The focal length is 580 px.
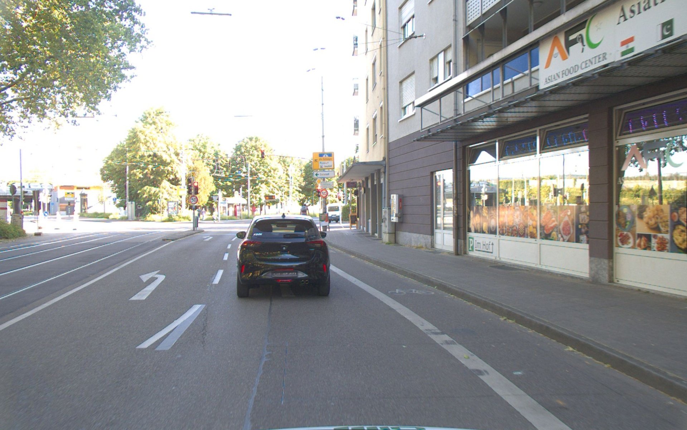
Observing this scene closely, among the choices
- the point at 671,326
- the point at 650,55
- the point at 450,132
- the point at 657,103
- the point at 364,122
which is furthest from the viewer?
the point at 364,122

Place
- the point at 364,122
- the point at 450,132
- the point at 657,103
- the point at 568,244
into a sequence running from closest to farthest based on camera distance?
1. the point at 657,103
2. the point at 568,244
3. the point at 450,132
4. the point at 364,122

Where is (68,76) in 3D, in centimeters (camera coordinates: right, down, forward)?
(-1633, -749, 3366)

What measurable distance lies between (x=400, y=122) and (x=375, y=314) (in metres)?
14.9

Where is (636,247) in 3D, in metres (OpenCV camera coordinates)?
(4.85, 0.57, 9.75)

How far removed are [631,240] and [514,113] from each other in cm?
331

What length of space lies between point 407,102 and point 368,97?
12130 millimetres

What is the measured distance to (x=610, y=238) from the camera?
10244 millimetres

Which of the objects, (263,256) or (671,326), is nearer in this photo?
(671,326)

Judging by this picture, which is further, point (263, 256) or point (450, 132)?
point (450, 132)

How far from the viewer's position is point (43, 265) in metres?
16.4

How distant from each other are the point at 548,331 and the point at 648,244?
3245 mm

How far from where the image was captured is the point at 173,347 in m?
6.52

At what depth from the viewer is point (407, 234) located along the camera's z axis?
2198 cm

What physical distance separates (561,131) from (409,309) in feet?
21.8

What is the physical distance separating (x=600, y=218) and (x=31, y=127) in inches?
1669

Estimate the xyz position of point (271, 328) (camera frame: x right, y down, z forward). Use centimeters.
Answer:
(-103, 147, 768)

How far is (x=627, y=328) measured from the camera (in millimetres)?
6865

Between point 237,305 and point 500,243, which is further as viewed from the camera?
point 500,243

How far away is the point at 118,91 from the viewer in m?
35.0

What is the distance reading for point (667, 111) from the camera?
32.9ft

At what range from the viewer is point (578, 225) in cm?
1137

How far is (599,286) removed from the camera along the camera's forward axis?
394 inches
